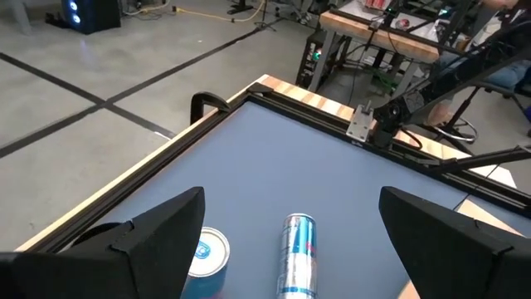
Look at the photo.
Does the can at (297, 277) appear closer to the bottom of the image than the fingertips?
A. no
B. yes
B. yes
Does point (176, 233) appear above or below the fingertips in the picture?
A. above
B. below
B. below
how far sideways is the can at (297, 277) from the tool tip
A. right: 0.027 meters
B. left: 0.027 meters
A. right: 0.027 meters
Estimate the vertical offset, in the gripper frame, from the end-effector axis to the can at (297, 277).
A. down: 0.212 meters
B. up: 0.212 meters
A. down: 0.212 meters
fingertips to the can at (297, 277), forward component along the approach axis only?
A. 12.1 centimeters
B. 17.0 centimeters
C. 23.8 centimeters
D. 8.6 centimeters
B. 17.0 centimeters
